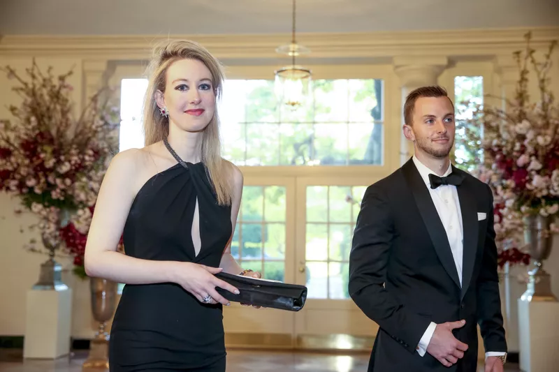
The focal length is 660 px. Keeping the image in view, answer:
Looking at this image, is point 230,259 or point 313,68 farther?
point 313,68

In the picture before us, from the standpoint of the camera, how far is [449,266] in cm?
217

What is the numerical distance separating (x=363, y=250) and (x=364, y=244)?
0.02m

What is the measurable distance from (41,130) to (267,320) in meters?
3.07

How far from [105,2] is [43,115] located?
1.45m

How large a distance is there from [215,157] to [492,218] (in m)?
1.07

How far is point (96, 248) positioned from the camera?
167cm

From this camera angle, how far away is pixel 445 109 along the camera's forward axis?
7.63 feet

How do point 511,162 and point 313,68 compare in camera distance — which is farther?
point 313,68

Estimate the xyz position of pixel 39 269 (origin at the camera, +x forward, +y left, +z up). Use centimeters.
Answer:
(718, 260, -91)

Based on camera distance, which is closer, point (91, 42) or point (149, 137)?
point (149, 137)

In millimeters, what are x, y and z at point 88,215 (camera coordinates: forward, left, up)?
(5926, 1708, -262)

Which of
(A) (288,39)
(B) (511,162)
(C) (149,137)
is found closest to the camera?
(C) (149,137)

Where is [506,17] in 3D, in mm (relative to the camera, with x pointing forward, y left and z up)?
(6285, -2150, 1603)

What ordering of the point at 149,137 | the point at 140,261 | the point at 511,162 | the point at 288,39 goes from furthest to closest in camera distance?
the point at 288,39 > the point at 511,162 > the point at 149,137 > the point at 140,261

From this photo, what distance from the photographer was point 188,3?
596 centimetres

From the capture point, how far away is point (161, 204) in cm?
182

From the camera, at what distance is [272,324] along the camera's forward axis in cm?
717

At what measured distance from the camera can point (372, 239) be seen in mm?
2205

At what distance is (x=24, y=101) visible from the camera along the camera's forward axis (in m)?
7.03

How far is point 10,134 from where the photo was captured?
7.15 m

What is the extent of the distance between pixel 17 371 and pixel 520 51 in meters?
5.44

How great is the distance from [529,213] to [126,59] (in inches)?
174
